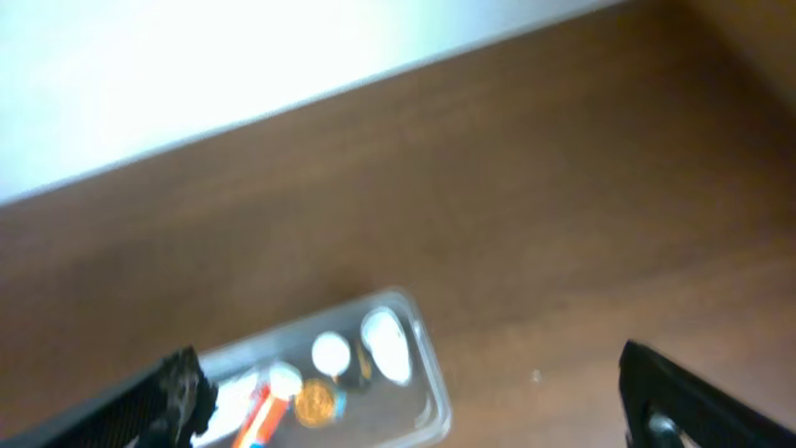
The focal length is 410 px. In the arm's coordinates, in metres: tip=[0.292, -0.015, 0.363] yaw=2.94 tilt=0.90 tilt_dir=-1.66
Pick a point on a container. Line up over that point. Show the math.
Container: pixel (396, 416)
Where the gripper would land: (446, 412)
Gap right in the image ≈ -0.053 m
Gap up in the image ≈ -0.004 m
Image right, in the arm's axes = (cos(yaw), sin(yaw)) = (cos(2.94), sin(2.94)) = (-0.980, 0.200)
Image up, in the arm's axes = (-sin(yaw), cos(yaw)) = (-0.200, -0.980)
Move = gap right × image right + gap up × image up = -0.053 × (-0.980, 0.200) + (-0.004) × (-0.200, -0.980) = (0.053, -0.007) m
Goal = tip + move = (0.292, -0.015) + (0.053, -0.007) = (0.345, -0.022) m
Distance to move = √(0.053² + (-0.007)²) = 0.053 m
Lined up to begin with (within 0.02 m)? 0.053 ≥ 0.02, so no
